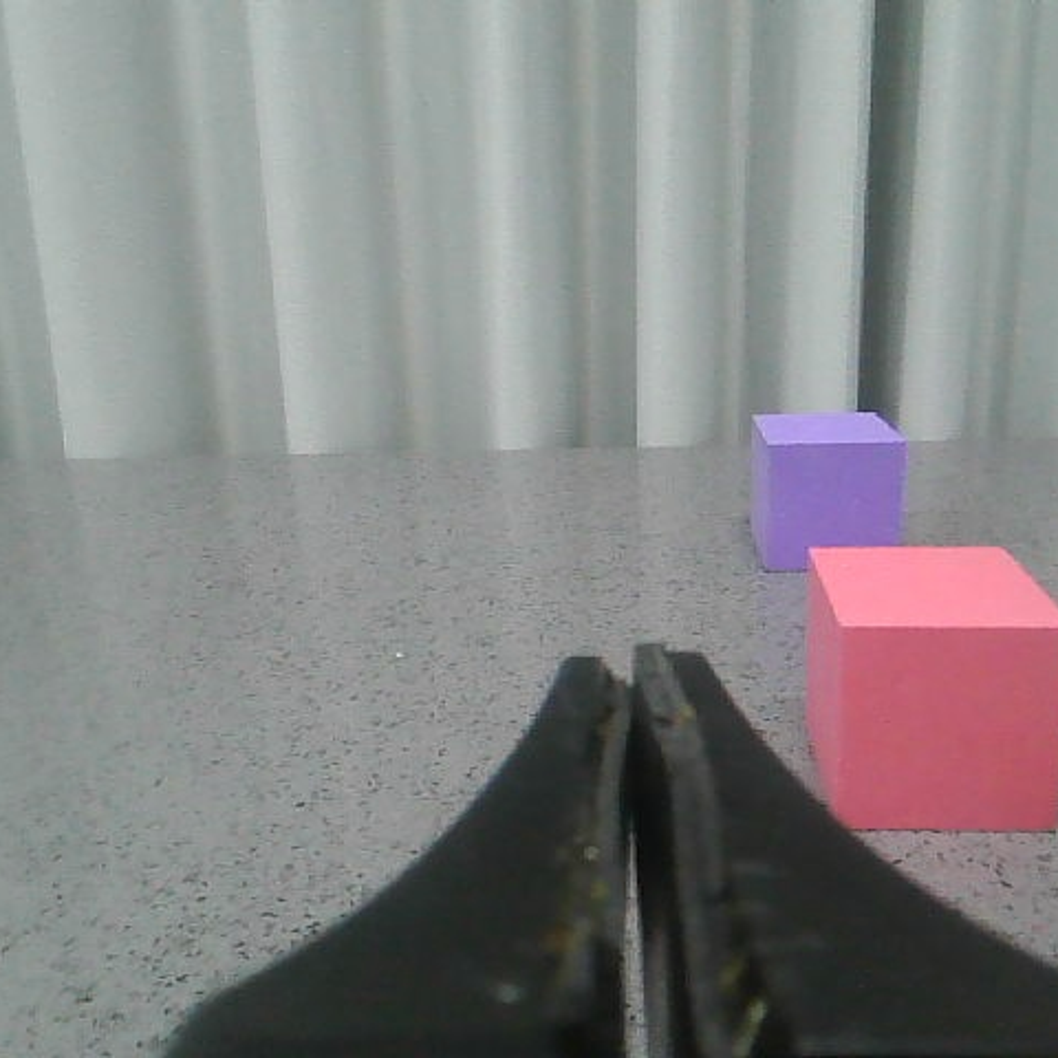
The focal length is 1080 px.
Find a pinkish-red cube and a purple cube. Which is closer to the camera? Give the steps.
Pinkish-red cube: pixel (942, 651), depth ≈ 28.1 cm
Purple cube: pixel (829, 472), depth ≈ 47.6 cm
Comparison: 28.1 < 47.6
Closer to the camera: pinkish-red cube
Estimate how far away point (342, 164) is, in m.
0.69
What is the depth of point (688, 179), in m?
0.68
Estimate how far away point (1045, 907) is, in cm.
26.5
